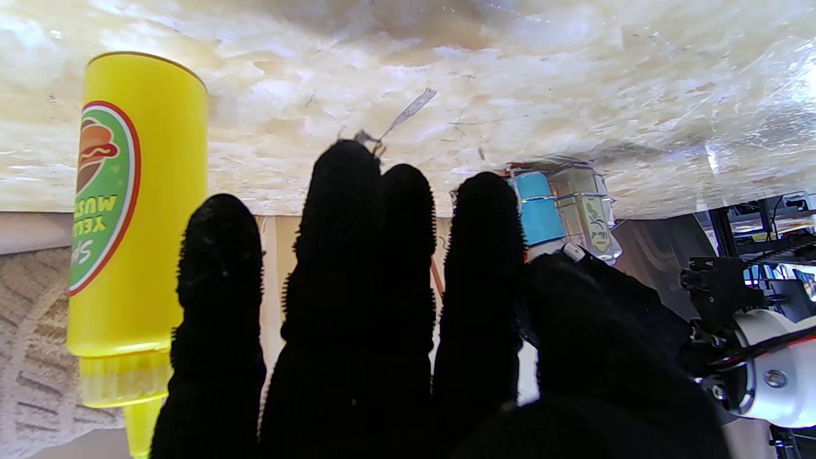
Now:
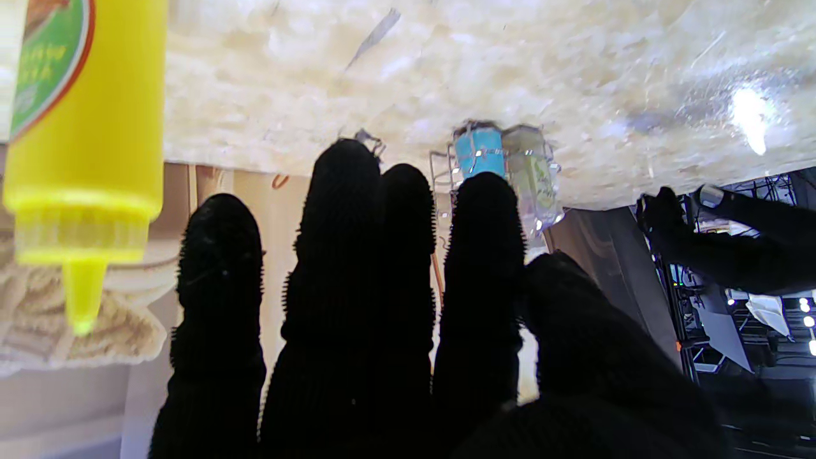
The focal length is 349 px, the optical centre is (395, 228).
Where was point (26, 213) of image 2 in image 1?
[88, 360]
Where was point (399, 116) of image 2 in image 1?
[437, 166]
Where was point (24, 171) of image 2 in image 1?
[87, 328]
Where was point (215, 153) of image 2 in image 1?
[258, 206]
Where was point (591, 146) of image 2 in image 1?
[649, 171]
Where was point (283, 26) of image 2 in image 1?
[317, 112]
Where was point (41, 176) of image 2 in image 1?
[100, 330]
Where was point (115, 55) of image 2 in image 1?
[161, 193]
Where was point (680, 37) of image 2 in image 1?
[755, 76]
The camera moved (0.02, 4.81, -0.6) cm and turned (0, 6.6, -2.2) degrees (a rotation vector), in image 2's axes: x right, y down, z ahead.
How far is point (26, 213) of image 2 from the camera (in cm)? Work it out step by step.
In image 1: (88, 360)
Lens distortion: too large to triangulate
Depth ≈ 11.3 cm
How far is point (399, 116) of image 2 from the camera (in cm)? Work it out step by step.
In image 1: (437, 166)
Lens distortion: small
With the camera's turn undone = (437, 166) rotated by (0, -6.6, 2.2) degrees = (399, 167)
Parallax in y = 167 − 116 = 51 px
Pixels from centre = 167 − 228 = -61 px
Depth = (focal length × move down − pixels from centre × move ahead) ÷ parallax = (349 × 4.81 − (-61) × (-0.6)) ÷ 51 = (1678.69 − 36.6) ÷ 51 = 1642.09 ÷ 51 = 32.2 cm
